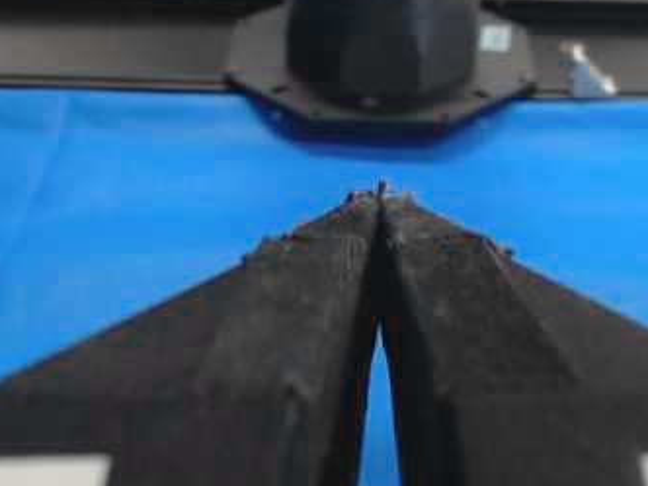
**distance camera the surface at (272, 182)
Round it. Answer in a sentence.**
In camera coordinates, the surface at (272, 182) has a depth of 71 cm.

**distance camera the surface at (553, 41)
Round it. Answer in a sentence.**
In camera coordinates, the surface at (553, 41) has a depth of 87 cm.

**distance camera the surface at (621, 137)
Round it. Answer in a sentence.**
In camera coordinates, the surface at (621, 137) has a depth of 75 cm.

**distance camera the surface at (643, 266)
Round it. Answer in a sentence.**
In camera coordinates, the surface at (643, 266) has a depth of 64 cm.

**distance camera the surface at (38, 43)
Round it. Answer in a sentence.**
In camera coordinates, the surface at (38, 43) has a depth of 87 cm.

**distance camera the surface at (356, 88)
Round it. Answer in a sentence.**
In camera coordinates, the surface at (356, 88) has a depth of 76 cm.

